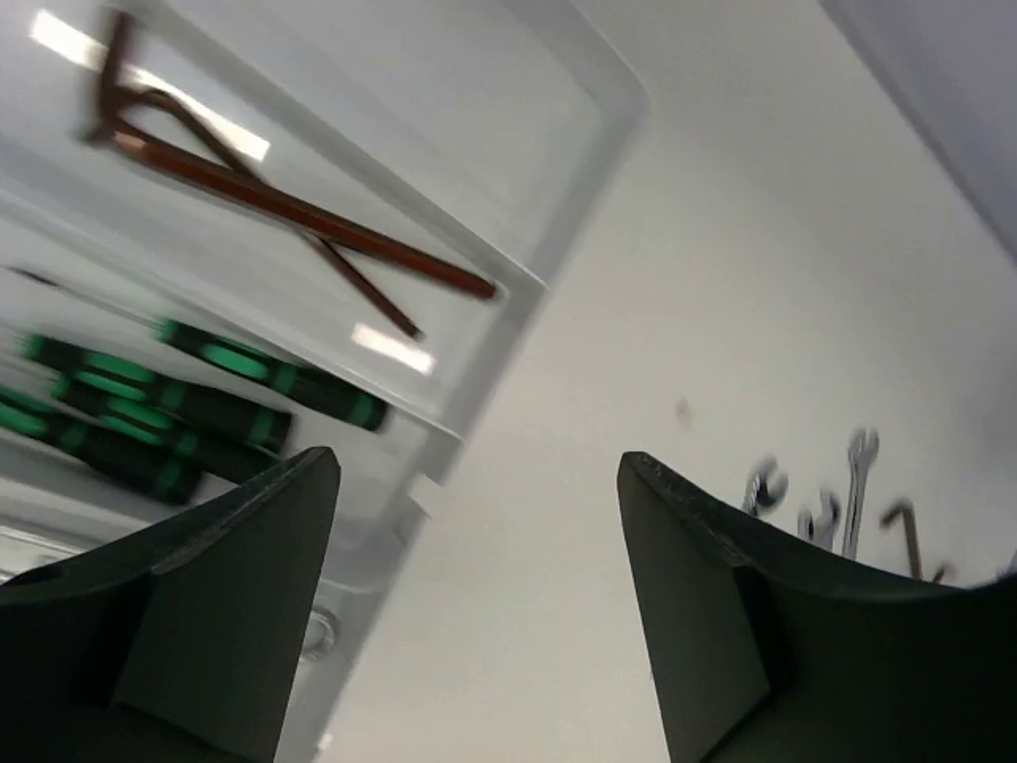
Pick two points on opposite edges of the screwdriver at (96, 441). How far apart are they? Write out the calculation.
Actual size ≈ 1.4 cm
Opposite edges: (87, 464), (103, 427)
Size in the image = sqrt((103 - 87)^2 + (464 - 427)^2) = 40 px
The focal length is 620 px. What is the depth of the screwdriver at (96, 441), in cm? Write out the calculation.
Distance = focal length * actual size / size in the image = 620 * 1.4 / 40 = 21.7 cm
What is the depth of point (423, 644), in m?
0.339
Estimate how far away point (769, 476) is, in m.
0.452
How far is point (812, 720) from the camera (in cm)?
6.5
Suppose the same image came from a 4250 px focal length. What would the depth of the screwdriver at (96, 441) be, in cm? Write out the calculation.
Distance = focal length * actual size / size in the image = 4250 * 1.4 / 40 = 148.8 cm
